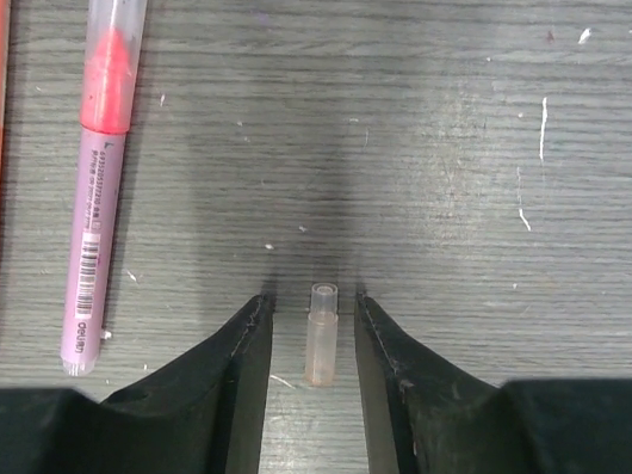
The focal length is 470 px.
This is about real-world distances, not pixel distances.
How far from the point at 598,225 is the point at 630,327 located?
0.041 metres

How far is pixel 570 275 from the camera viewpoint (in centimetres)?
14.7

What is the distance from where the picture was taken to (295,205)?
139 mm

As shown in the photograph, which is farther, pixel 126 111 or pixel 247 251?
pixel 247 251

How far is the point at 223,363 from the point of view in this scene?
0.293ft

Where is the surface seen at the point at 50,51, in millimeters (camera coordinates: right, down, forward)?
(-70, -49, 124)

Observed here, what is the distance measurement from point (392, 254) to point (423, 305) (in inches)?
0.82

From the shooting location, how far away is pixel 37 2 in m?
0.120

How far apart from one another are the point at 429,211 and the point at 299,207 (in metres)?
0.039

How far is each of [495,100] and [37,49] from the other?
0.123m

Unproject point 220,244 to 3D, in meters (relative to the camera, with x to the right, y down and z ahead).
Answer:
(-0.029, 0.002, 0.143)

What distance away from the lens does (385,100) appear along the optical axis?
128 millimetres

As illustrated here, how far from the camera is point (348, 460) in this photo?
0.174 meters

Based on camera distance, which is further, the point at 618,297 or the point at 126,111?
the point at 618,297

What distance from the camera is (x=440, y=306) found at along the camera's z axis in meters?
0.151

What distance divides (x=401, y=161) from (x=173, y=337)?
92 mm

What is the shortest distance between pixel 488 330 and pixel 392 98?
0.268ft

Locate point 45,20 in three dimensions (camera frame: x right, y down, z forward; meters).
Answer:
(-0.070, -0.056, 0.121)

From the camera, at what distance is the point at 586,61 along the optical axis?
0.124 metres

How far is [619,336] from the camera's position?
0.508 ft
